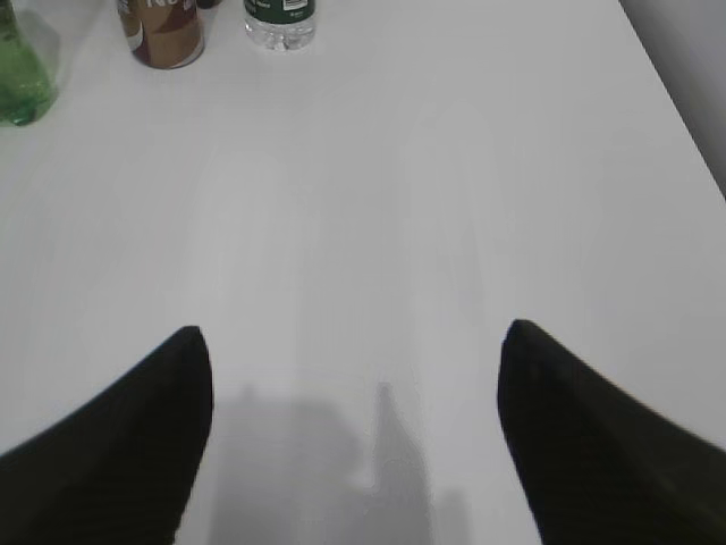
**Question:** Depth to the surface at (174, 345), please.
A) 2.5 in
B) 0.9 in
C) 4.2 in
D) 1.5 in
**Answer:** C

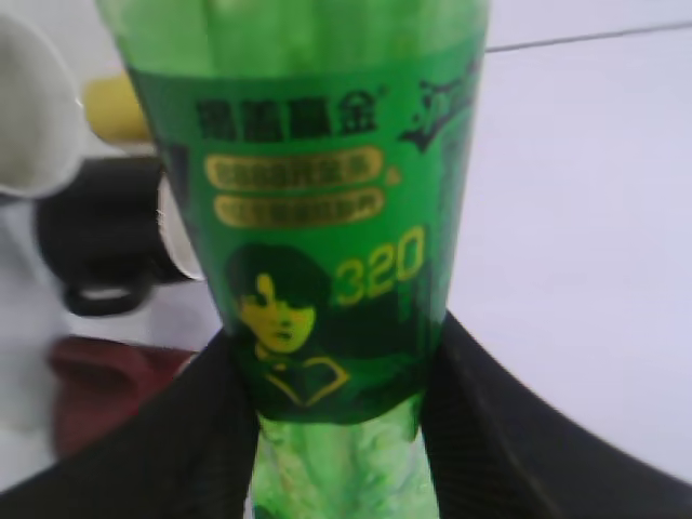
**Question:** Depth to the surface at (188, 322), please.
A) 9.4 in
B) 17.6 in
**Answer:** B

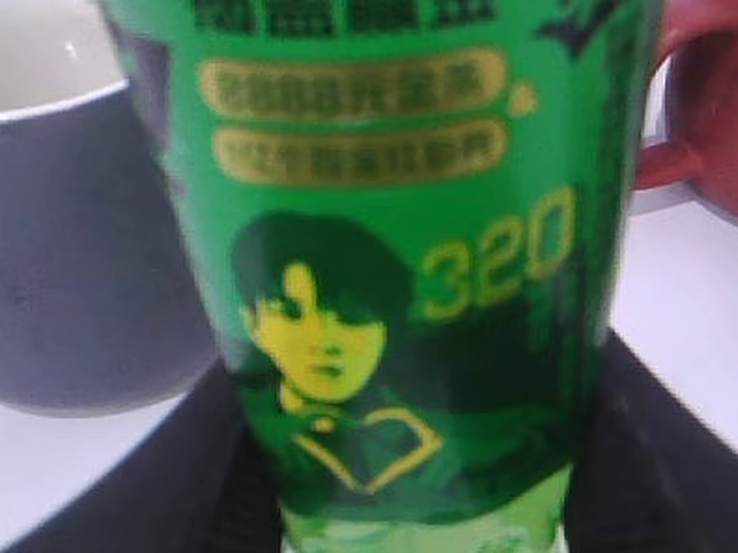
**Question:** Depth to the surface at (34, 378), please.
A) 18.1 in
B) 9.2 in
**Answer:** B

